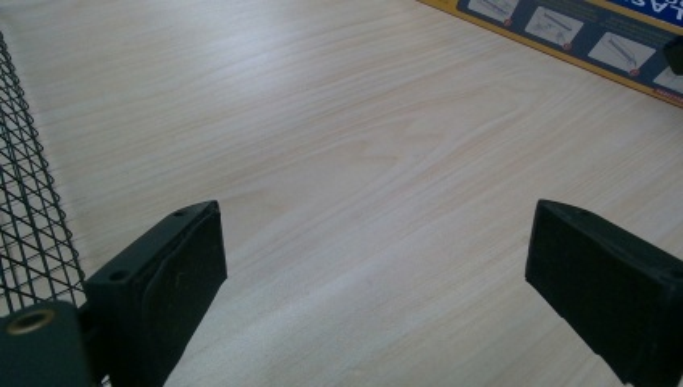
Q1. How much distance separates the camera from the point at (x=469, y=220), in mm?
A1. about 213 millimetres

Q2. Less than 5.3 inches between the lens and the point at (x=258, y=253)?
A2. no

